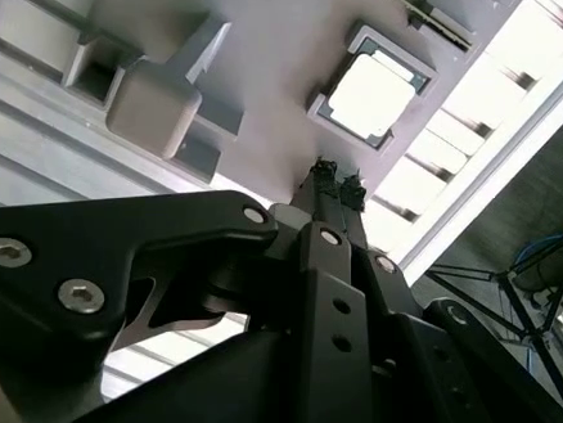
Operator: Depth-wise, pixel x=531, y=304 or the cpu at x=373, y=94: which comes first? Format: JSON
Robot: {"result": "cpu at x=373, y=94"}
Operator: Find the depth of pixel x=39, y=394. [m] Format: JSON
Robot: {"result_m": 0.069}
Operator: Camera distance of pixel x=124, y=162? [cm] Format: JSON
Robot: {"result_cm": 36.9}
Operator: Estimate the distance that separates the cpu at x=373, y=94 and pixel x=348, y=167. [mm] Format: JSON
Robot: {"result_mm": 59}
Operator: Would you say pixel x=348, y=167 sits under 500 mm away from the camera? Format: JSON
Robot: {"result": true}
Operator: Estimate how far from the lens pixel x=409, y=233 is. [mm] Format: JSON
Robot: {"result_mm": 392}
